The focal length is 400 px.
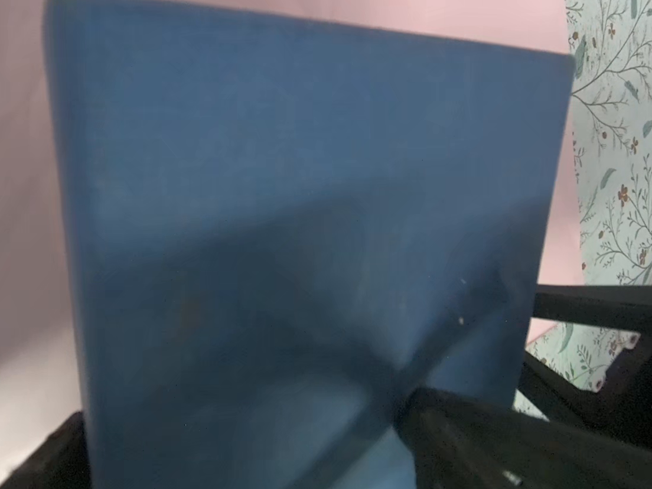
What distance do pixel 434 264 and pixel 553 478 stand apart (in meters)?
0.05

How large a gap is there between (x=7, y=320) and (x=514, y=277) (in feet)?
0.52

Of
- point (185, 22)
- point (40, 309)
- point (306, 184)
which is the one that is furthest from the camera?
point (40, 309)

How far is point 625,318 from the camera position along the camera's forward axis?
145 mm

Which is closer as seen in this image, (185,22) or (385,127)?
(185,22)

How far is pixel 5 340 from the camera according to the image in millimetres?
115

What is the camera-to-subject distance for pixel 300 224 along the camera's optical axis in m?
0.07

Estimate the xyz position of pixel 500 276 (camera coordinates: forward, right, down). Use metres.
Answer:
(0.129, 0.050, 0.008)

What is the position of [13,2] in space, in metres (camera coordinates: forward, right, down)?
(0.103, -0.096, -0.070)

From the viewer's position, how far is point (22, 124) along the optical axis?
0.357 feet

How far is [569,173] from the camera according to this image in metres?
0.34

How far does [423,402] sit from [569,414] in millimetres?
87

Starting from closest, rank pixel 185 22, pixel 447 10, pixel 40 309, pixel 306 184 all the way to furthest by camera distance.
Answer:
pixel 185 22 → pixel 306 184 → pixel 40 309 → pixel 447 10

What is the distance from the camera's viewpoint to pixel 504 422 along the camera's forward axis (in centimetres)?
9.9

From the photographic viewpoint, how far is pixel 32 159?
4.41 inches

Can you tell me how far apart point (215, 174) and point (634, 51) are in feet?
1.52

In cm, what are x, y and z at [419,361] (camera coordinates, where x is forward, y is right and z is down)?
(11.2, 2.3, 2.8)

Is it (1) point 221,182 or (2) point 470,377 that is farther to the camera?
(2) point 470,377

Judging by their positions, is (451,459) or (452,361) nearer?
(451,459)

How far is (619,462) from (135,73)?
0.11 meters

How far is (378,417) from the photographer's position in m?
0.11

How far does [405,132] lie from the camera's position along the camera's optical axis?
8.5cm

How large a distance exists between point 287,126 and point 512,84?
0.234 ft
